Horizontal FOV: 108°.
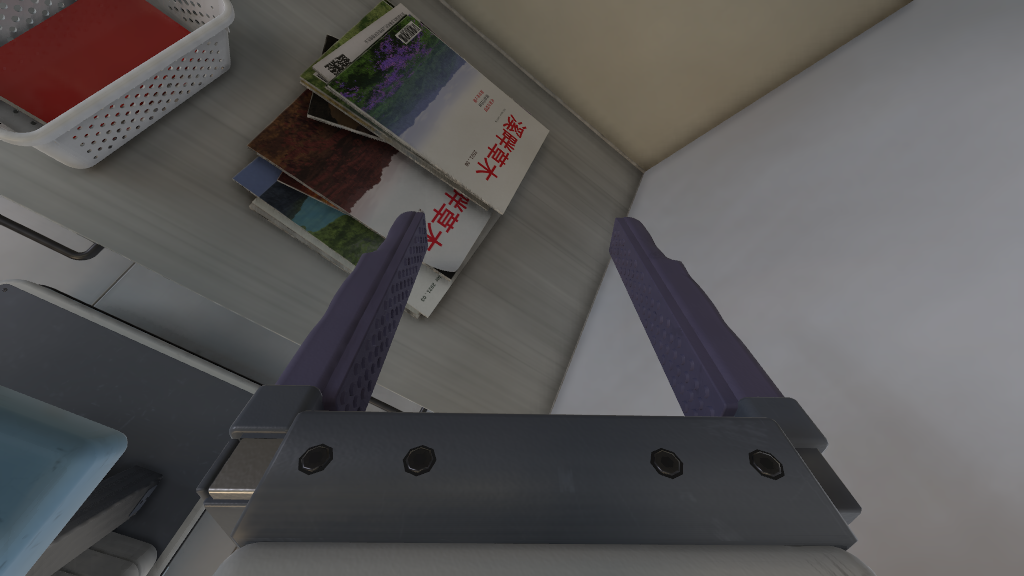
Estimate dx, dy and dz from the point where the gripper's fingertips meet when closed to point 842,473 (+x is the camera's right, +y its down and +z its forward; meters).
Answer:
(0.213, 0.146, 0.081)

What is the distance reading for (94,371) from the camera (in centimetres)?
75.9

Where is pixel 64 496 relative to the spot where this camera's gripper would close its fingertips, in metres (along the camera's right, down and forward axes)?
(-0.226, 0.128, 0.022)

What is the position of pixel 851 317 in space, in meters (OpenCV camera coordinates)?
(0.264, 0.023, 0.295)

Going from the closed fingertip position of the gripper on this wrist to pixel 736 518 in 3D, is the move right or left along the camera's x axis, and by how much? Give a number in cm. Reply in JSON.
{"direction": "right", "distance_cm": 2.7}

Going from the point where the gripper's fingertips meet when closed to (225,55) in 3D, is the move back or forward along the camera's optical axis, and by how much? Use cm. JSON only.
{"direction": "forward", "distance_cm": 29.3}

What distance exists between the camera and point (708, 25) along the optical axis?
1.696 ft

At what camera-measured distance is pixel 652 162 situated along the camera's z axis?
29.49 inches

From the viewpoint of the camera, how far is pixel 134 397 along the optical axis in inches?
30.56

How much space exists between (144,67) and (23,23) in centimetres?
15.9

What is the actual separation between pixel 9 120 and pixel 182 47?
193mm

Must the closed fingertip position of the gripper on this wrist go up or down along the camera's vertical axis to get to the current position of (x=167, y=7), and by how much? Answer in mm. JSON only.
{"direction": "up", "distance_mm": 318}

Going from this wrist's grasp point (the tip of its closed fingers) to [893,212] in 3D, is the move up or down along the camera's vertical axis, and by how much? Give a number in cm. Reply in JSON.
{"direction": "up", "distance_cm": 3.8}

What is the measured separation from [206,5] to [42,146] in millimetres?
224

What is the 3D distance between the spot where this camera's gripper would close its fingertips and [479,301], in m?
0.408

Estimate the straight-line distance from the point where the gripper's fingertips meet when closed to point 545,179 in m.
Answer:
0.530

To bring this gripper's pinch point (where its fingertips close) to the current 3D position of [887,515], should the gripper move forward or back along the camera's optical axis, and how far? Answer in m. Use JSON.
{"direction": "forward", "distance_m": 0.054}

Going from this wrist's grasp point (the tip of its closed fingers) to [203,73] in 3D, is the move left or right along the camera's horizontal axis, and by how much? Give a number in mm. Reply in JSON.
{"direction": "left", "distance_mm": 370}

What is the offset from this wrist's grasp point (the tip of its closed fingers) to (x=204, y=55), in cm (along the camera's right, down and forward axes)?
(-35.3, -24.0, 26.4)

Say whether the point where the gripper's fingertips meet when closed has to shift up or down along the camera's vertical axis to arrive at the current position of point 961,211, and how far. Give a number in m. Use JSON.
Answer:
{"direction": "up", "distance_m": 0.030}
